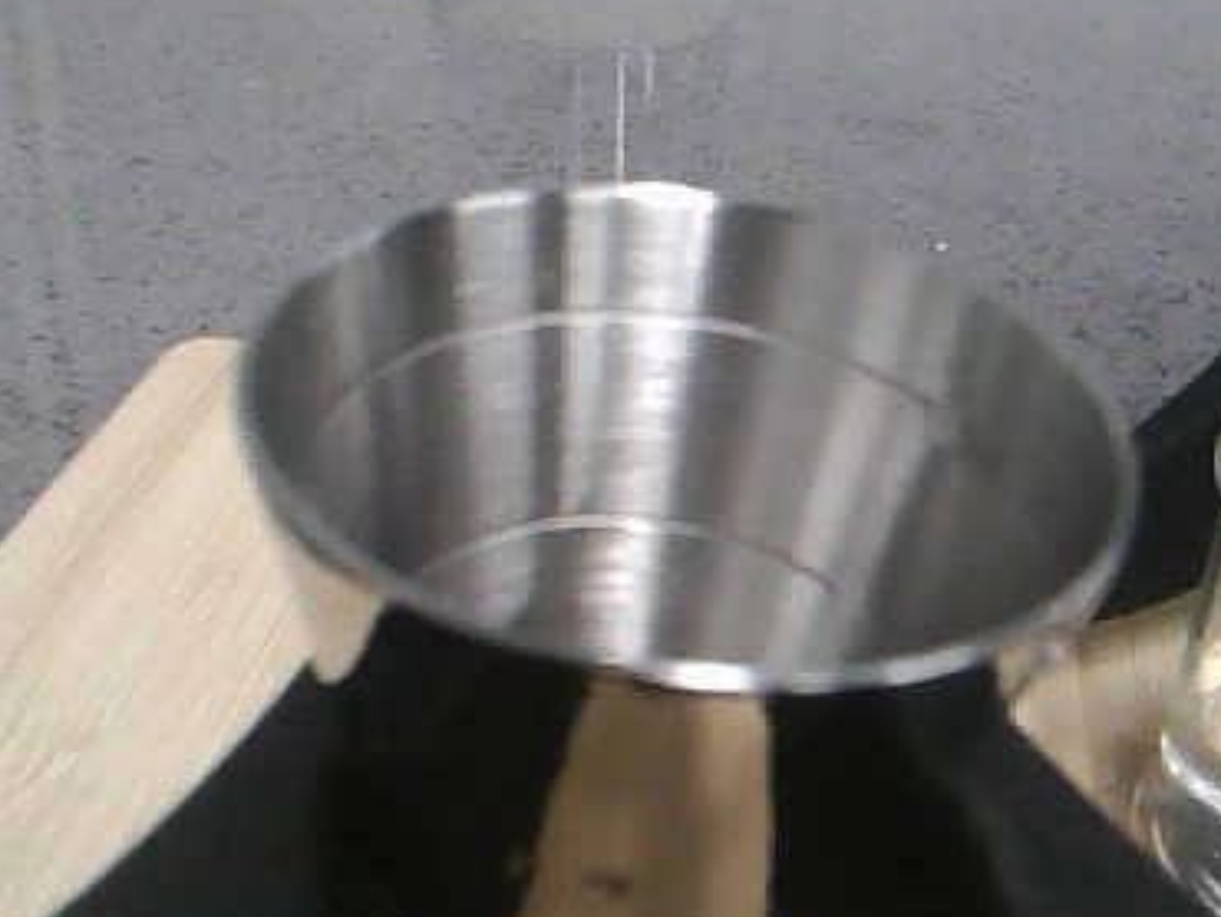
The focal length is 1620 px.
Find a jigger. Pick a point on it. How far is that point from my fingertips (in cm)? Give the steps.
Where the fingertips would meet: pixel (629, 727), depth ≈ 11.6 cm
Jigger: pixel (645, 463), depth ≈ 11.4 cm
Ahead = object depth - fingertip depth = 11.4 - 11.6 = -0.2 cm
Right of the fingertips ≈ 0.1 cm
Down from the fingertips ≈ -1.9 cm
Total distance = sqrt(ahead^2 + right^2 + down^2) = sqrt((-0.2)^2 + 0.1^2 + (-1.9)^2) = 1.9 cm
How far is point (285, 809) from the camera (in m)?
0.086
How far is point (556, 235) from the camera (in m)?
0.106
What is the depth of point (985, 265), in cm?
41.2
